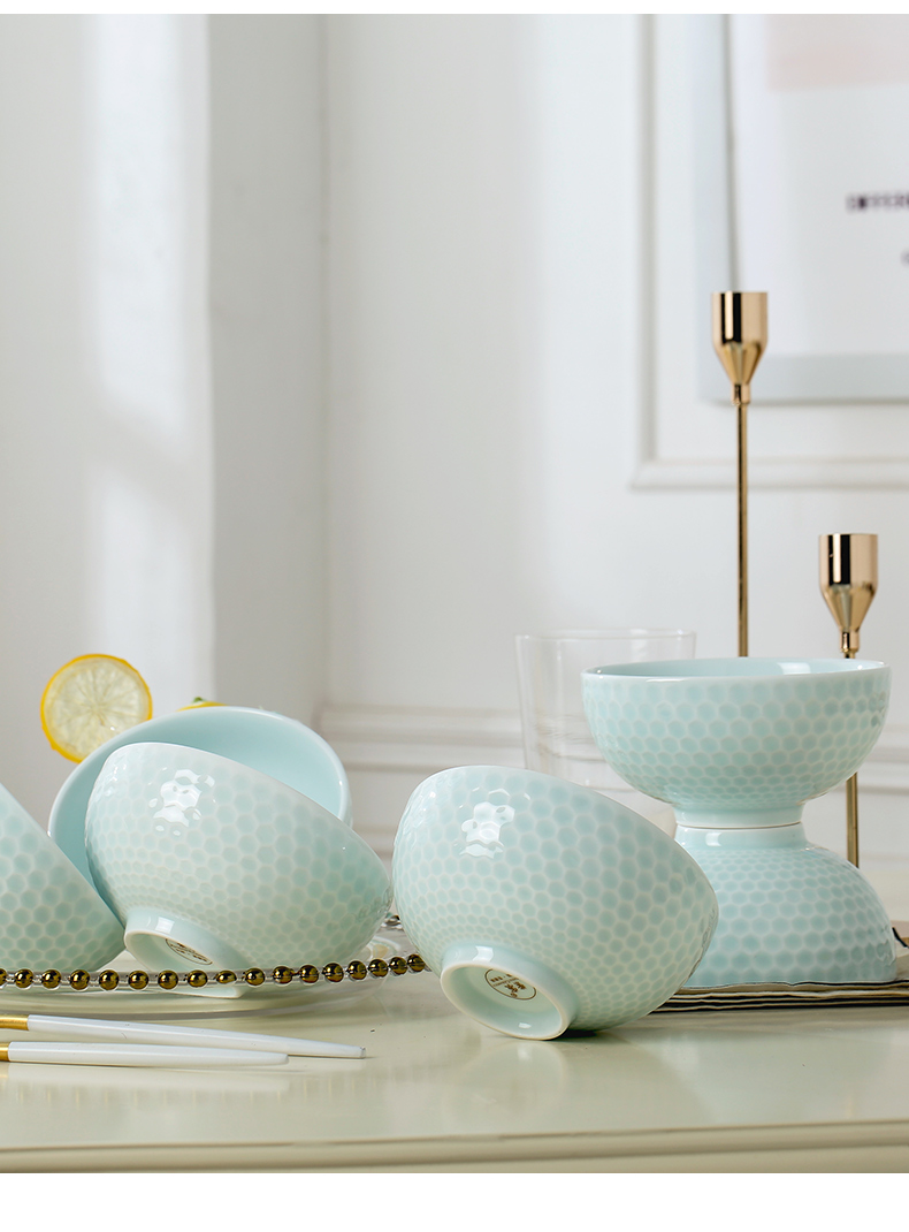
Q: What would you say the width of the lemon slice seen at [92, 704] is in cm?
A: 5.2 centimeters
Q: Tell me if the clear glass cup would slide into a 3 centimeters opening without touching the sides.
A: no
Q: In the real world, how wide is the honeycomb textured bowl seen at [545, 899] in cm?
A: 9.7 centimeters
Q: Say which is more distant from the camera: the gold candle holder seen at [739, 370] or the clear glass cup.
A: the gold candle holder
